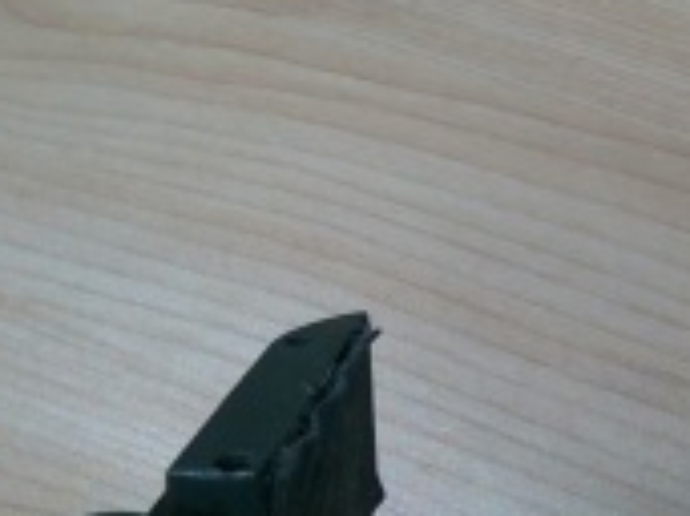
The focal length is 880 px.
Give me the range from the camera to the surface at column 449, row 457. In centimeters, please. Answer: Roughly 13.9 cm
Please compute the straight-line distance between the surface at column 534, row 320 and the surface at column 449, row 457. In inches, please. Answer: Roughly 1.1 in
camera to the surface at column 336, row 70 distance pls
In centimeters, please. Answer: Roughly 19.8 cm
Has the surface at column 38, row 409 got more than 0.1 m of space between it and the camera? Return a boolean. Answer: True
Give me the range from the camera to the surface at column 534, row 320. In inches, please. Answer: Roughly 5.9 in
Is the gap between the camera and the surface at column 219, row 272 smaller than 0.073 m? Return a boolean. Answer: False
